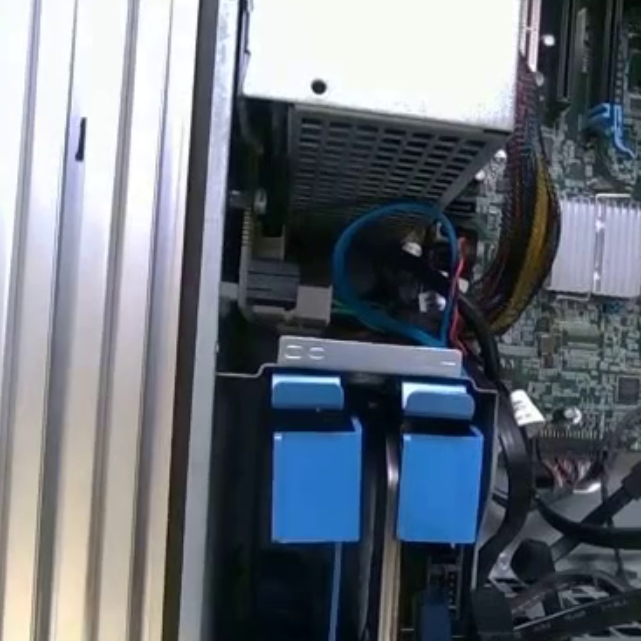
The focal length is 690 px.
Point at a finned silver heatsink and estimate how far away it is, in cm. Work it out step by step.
Pixel: (599, 257)
Edges: (595, 294), (602, 198)
Span in pixels = √((602 − 595)² + (294 − 198)²) = 96 px
Actual span ≈ 4.3 cm
Distance from the camera = focal length × actual span / span in pixels = 690 × 4.3 / 96 = 30.9 cm
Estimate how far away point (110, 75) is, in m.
0.30
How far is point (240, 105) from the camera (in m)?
0.15
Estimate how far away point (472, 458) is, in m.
0.17
